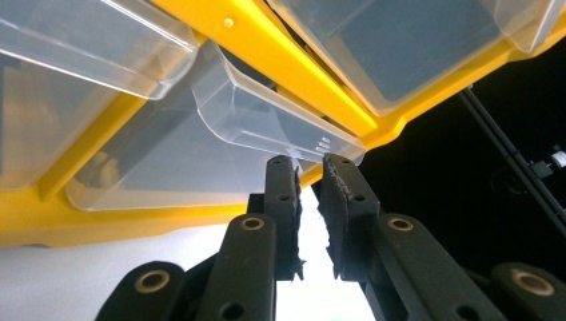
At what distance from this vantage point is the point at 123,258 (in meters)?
0.13

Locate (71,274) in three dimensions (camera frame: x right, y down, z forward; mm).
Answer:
(-84, 46, 115)

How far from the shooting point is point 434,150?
43.71 inches

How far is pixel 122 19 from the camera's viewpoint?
0.05 m

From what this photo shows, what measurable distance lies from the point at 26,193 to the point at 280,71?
92 mm

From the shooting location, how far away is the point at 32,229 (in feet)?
0.31

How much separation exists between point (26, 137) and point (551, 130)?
139.1cm

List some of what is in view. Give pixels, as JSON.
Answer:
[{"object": "bottom drawer", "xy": [220, 126]}]

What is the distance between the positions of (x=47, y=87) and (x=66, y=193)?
5.3 centimetres

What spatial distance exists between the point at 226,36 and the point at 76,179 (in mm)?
79

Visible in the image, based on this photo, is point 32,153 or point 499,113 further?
point 499,113

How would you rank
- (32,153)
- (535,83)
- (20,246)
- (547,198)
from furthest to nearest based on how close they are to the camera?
(535,83) → (547,198) → (20,246) → (32,153)

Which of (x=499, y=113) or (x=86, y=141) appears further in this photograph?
(x=499, y=113)

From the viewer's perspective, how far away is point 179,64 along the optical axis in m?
0.06

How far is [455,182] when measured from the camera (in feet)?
3.51

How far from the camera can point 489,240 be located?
1015 mm

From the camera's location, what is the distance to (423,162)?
112.1 centimetres

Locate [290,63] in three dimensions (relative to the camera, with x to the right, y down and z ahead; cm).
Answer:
(0.2, -2.7, 8.1)
